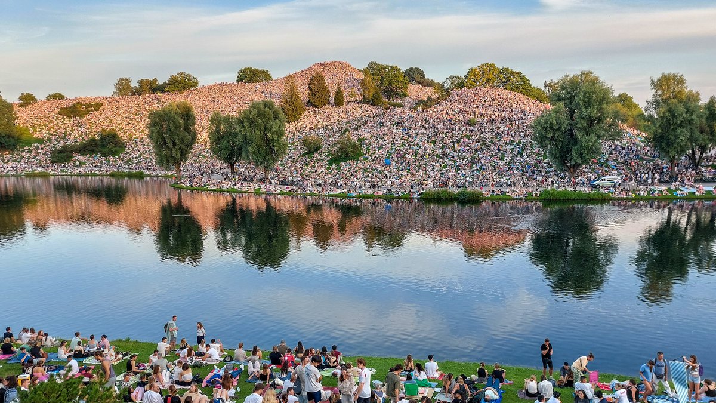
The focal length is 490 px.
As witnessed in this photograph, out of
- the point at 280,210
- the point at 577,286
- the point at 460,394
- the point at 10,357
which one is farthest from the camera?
the point at 280,210

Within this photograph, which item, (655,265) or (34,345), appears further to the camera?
(655,265)

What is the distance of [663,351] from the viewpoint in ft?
75.6

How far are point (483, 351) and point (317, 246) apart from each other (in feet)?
79.3

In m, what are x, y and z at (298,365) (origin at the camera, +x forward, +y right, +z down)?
(17.56, -2.14, 5.91)

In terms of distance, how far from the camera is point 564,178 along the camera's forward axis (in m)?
73.5

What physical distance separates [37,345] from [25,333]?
244 centimetres

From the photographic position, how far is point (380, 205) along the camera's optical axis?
66000mm

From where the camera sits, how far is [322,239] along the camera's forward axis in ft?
158

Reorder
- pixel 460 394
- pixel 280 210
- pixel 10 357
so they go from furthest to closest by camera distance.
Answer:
pixel 280 210 → pixel 10 357 → pixel 460 394

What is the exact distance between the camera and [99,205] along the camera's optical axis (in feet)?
233

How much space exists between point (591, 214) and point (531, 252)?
19402mm

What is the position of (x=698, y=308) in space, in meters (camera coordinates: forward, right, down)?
(28.20, 19.71, 6.21)

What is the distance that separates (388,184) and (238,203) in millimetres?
22888

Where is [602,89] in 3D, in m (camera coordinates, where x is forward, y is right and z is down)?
(71.00, 35.64, -16.24)

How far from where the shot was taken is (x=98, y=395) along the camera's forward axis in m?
10.9

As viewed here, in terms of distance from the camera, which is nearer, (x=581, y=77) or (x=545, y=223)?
(x=545, y=223)

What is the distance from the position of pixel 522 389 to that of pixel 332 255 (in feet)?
85.4

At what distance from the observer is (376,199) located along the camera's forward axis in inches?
2793

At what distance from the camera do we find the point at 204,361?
21.2m

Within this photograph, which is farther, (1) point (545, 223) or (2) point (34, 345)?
(1) point (545, 223)

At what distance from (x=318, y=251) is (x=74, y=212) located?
1594 inches

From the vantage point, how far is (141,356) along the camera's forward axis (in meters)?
22.4
